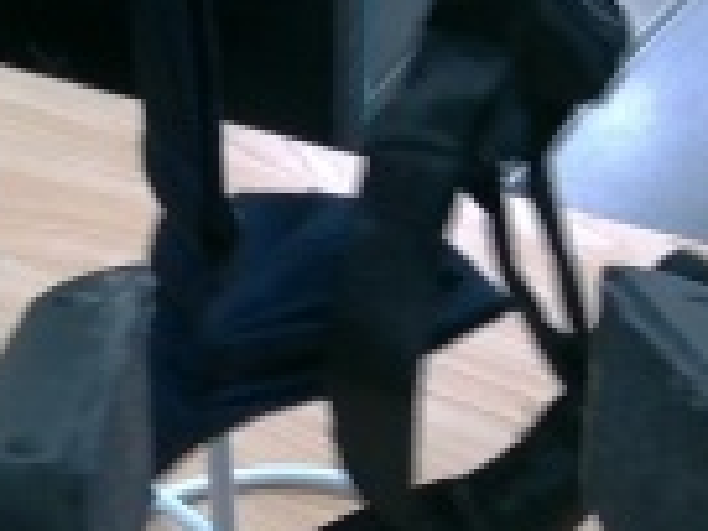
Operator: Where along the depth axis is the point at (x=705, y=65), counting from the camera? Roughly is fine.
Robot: Depth: 215 cm.
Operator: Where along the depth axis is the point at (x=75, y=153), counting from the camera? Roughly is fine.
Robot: Depth: 51 cm.
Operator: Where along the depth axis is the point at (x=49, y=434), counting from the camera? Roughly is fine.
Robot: Depth: 7 cm.
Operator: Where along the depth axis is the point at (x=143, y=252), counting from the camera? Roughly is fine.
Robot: Depth: 44 cm.
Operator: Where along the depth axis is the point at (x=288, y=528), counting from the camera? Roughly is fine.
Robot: Depth: 31 cm.
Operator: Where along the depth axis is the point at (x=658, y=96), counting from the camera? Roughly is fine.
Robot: Depth: 204 cm.
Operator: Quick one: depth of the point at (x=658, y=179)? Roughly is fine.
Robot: It's roughly 179 cm from the lens.
